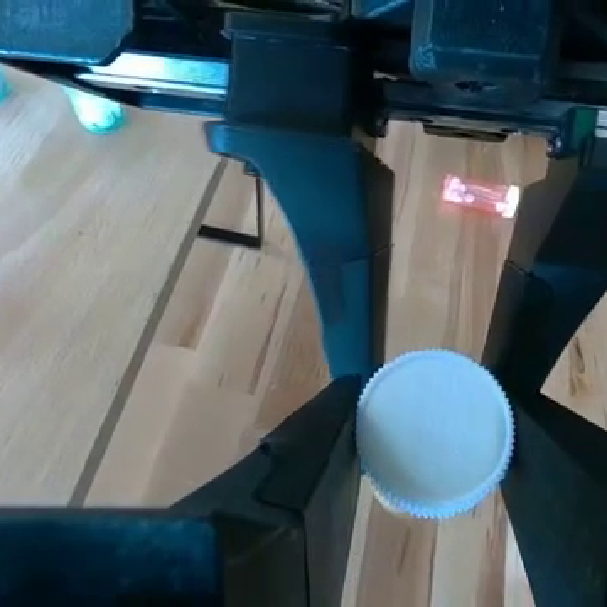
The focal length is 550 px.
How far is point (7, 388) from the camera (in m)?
0.198
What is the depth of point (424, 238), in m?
0.447
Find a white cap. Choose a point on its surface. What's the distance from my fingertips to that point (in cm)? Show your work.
Where the fingertips would meet: pixel (436, 403), depth ≈ 11.0 cm
White cap: pixel (432, 429), depth ≈ 9.0 cm
Ahead = object depth − fingertip depth = 9.0 − 11.0 = -2.0 cm
Right of the fingertips ≈ -0.2 cm
Down from the fingertips ≈ 0.1 cm
Straight-line distance = √(ahead² + right² + down²) = √((-2.0)² + (-0.2)² + 0.1²) = 2.0 cm
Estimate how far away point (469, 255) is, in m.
0.446
